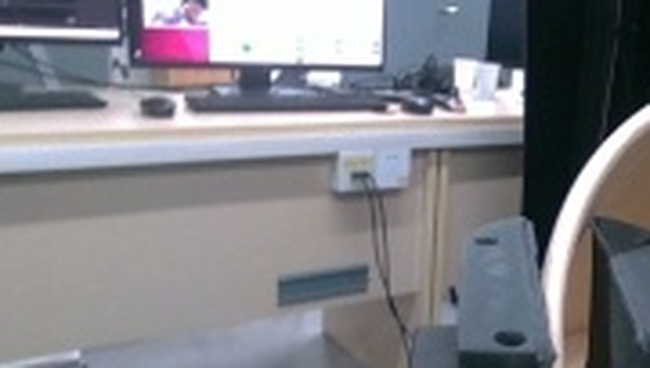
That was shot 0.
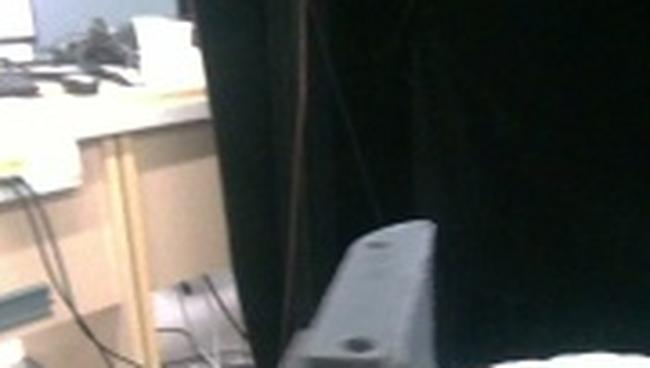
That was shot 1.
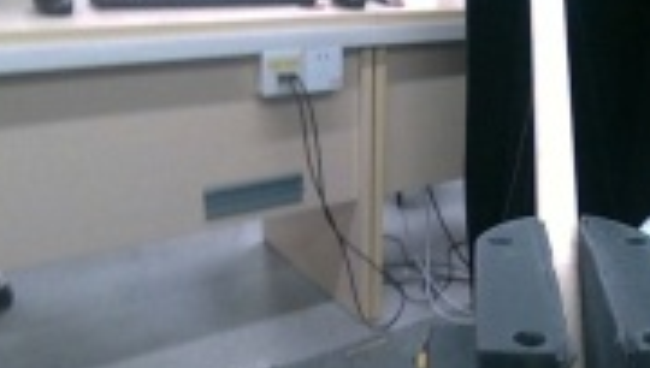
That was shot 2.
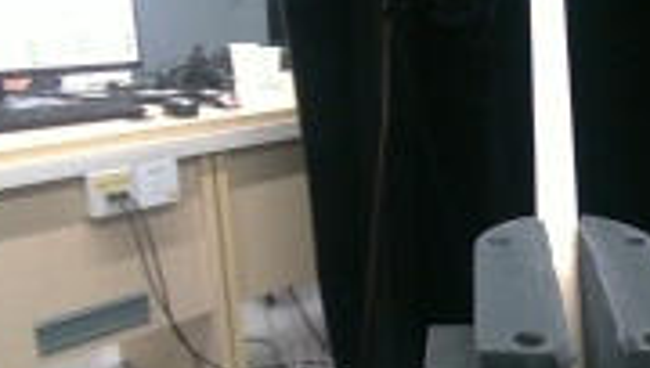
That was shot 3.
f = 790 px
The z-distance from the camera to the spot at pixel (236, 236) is 1.7 m.
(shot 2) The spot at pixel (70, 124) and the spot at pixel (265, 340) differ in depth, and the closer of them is the spot at pixel (70, 124).
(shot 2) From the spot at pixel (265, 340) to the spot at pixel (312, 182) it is 0.4 m.
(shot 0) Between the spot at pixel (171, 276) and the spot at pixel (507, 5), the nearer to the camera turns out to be the spot at pixel (171, 276).
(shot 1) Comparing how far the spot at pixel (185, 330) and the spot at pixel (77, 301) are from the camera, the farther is the spot at pixel (185, 330).
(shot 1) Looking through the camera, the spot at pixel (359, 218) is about 1.5 m away.
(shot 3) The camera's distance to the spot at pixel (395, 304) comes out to 1.6 m.
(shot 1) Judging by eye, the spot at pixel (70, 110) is 1.5 m from the camera.
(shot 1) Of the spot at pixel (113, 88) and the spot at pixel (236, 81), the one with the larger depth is the spot at pixel (113, 88).
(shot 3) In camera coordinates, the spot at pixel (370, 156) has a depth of 1.5 m.
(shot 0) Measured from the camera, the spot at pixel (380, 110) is 1.8 m away.
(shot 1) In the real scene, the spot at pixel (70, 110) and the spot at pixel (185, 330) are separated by 0.9 m, point to point.
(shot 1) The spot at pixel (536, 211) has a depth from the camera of 1.3 m.
